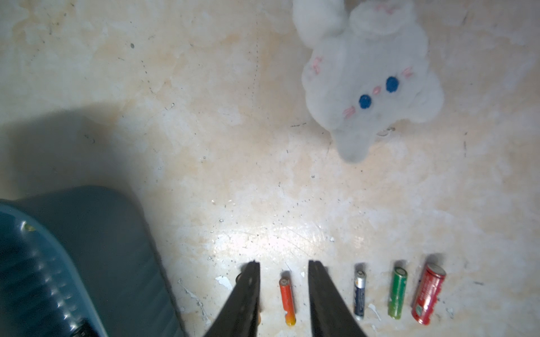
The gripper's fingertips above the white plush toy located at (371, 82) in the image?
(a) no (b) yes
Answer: (a) no
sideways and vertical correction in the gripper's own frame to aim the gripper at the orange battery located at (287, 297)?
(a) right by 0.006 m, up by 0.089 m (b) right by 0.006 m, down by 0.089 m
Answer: (b) right by 0.006 m, down by 0.089 m
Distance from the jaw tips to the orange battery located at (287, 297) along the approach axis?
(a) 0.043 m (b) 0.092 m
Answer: (a) 0.043 m
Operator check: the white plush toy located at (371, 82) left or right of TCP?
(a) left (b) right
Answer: (b) right
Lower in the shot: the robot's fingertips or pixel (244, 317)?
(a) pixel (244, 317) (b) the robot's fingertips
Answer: (a) pixel (244, 317)
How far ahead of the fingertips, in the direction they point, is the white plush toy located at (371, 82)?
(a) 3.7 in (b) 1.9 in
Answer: (b) 1.9 in
